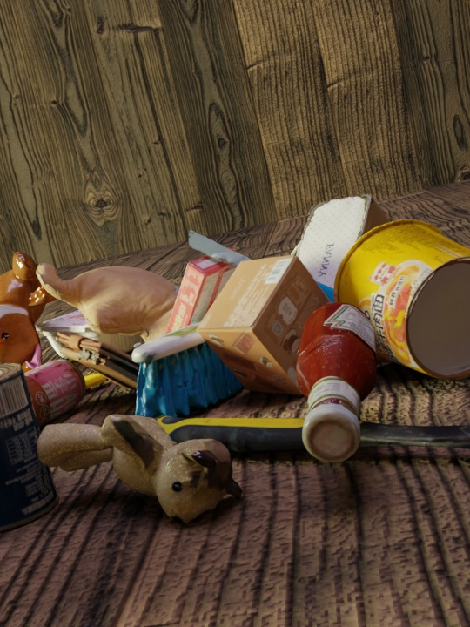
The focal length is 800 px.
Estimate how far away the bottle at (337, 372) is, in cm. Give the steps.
Endpoints: (337, 302), (337, 462)
Actual span ≈ 11.2 cm
Span in pixels = 462 − 302 = 160 px
Distance = focal length × actual span / span in pixels = 800 × 11.2 / 160 = 56.0 cm
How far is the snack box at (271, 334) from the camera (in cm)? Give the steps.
Endpoints: (266, 257), (266, 392)
Actual span ≈ 12.8 cm
Span in pixels = 392 − 257 = 135 px
Distance = focal length × actual span / span in pixels = 800 × 12.8 / 135 = 75.9 cm
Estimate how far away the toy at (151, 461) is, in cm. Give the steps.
Endpoints: (54, 424), (238, 496)
Actual span ≈ 13.9 cm
Span in pixels = √((238 − 54)² + (496 − 424)²) = 198 px
Distance = focal length × actual span / span in pixels = 800 × 13.9 / 198 = 56.2 cm
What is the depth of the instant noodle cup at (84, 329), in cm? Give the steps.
Endpoints: (48, 340), (139, 336)
Actual span ≈ 13.3 cm
Span in pixels = √((139 − 48)² + (340 − 336)²) = 91 px
Distance = focal length × actual span / span in pixels = 800 × 13.3 / 91 = 116.9 cm
